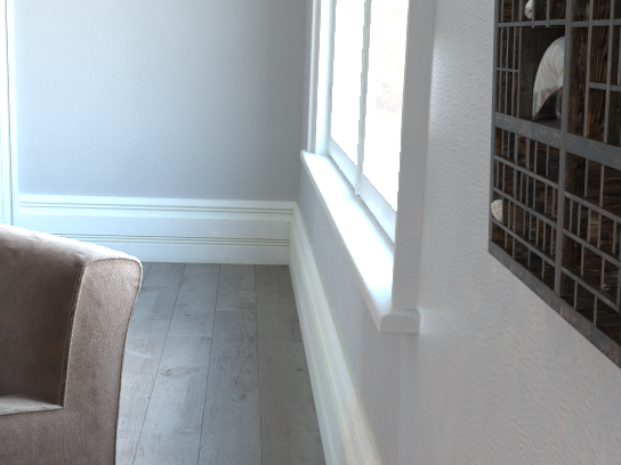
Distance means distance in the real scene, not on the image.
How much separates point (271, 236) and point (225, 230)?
0.84 ft

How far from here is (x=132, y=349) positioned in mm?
4028

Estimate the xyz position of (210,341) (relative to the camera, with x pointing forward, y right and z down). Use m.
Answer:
(4.17, -0.41, 0.45)

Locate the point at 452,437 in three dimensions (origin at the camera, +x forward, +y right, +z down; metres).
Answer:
(1.44, 0.20, 0.29)

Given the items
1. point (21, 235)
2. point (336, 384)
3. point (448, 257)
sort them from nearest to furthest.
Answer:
point (448, 257), point (21, 235), point (336, 384)

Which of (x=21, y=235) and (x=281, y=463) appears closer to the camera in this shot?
(x=21, y=235)

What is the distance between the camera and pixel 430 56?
1699 mm

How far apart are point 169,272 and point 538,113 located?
180 inches

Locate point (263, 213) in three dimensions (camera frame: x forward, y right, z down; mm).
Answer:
(5622, -263, -103)

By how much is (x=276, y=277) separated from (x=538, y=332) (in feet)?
14.2

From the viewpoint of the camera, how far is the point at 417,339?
1.75 meters

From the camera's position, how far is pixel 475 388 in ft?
4.31

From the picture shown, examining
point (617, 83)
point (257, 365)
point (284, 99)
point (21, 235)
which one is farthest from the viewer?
point (284, 99)

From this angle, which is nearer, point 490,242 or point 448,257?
point 490,242

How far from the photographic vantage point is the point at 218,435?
125 inches

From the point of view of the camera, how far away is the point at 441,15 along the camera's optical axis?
5.34 feet

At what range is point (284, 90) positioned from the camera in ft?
18.1

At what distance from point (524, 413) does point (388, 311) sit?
68 cm

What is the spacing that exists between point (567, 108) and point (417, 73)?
3.12ft

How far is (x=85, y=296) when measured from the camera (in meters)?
2.02

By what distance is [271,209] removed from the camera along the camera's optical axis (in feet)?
18.4

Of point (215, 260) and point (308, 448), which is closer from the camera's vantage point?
point (308, 448)

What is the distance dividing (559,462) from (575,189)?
1.02 feet
